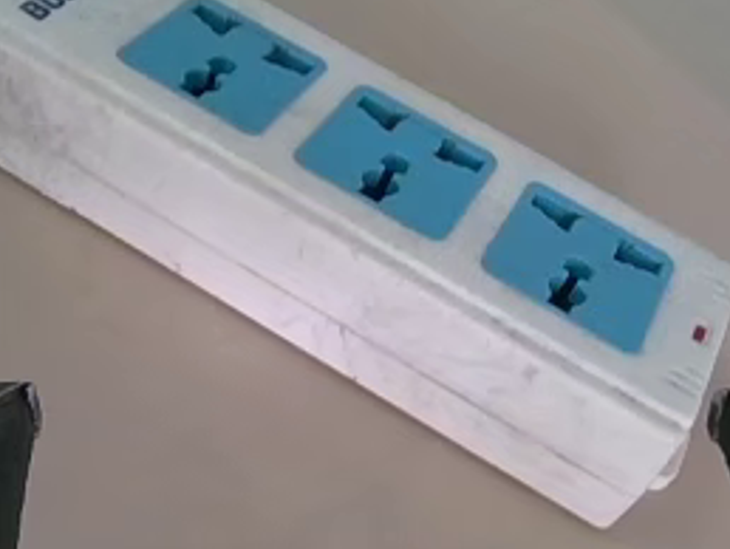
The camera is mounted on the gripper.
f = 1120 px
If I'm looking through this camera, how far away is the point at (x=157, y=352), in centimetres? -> 22.5cm
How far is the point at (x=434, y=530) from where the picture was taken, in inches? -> 8.7in
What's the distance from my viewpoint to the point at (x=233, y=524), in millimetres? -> 205mm
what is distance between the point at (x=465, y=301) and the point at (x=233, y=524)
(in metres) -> 0.061m
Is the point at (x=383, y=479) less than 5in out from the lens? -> no
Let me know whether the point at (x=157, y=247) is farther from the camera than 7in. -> yes
